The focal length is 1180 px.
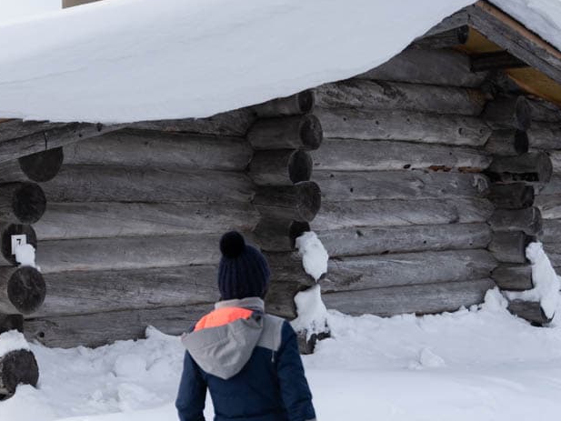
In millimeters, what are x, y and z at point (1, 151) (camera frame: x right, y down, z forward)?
(-1598, -338, 6666)

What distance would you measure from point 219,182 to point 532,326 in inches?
149

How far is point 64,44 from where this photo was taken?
7.33m

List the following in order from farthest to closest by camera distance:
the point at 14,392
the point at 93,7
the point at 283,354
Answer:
the point at 93,7 → the point at 14,392 → the point at 283,354

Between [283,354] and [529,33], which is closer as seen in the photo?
[283,354]

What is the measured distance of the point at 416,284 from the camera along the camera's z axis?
10.7 m

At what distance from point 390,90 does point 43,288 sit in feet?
13.6

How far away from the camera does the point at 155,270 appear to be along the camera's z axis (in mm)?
8619

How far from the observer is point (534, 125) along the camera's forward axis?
38.8 ft

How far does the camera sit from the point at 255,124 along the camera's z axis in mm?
9236

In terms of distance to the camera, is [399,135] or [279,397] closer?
[279,397]

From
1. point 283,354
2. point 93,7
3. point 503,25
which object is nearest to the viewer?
point 283,354

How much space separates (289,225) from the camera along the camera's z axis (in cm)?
919

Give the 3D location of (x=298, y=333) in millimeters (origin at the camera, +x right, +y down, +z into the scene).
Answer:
(139, 963, 9377)

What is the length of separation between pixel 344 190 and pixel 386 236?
26.5 inches

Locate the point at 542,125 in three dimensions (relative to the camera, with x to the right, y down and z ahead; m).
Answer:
(2.56, -0.83, 11.92)

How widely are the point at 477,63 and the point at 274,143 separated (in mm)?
2960

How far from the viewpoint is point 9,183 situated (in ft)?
24.0

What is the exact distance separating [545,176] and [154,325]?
445 cm

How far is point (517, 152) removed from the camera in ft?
37.1

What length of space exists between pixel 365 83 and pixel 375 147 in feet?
1.86

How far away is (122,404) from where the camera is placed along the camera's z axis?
764cm

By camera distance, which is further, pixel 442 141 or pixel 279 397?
pixel 442 141
